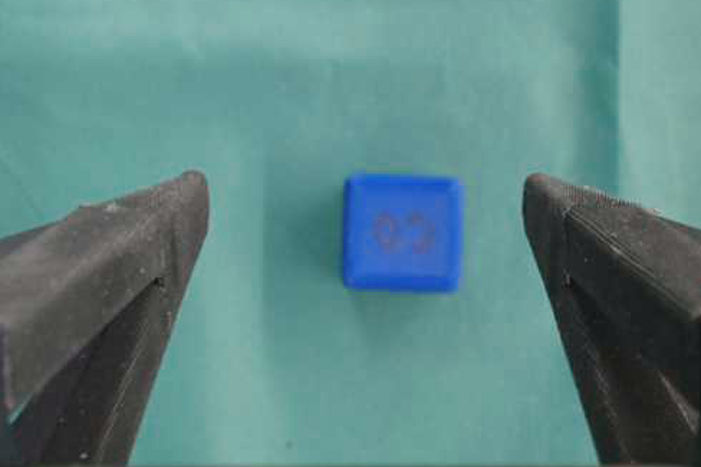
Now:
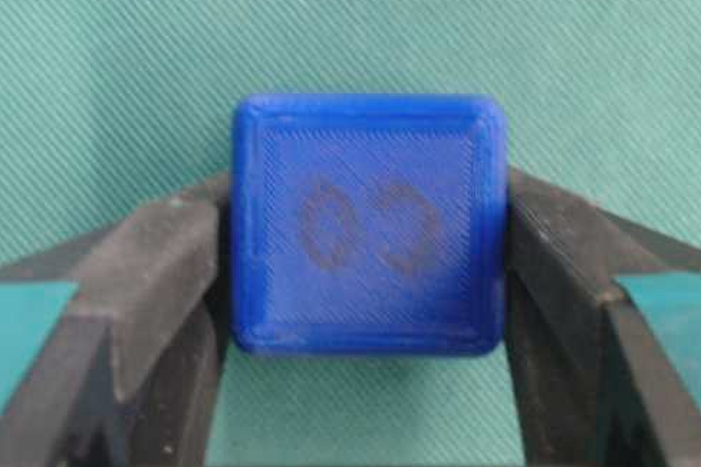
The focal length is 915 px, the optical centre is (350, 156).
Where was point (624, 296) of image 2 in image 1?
on the gripper
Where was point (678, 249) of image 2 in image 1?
on the gripper
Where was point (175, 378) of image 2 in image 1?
on the gripper
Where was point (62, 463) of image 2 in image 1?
on the gripper
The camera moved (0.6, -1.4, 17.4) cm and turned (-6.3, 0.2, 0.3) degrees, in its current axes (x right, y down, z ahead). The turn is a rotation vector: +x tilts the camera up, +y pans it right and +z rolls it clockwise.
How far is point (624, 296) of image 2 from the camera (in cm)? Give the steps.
Match in image 1: it moves with the camera, so can't triangulate
Depth by eye ~ 10.3 cm
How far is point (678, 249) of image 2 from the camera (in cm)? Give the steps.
Match in image 1: it moves with the camera, so can't triangulate
Depth by eye ~ 11.7 cm
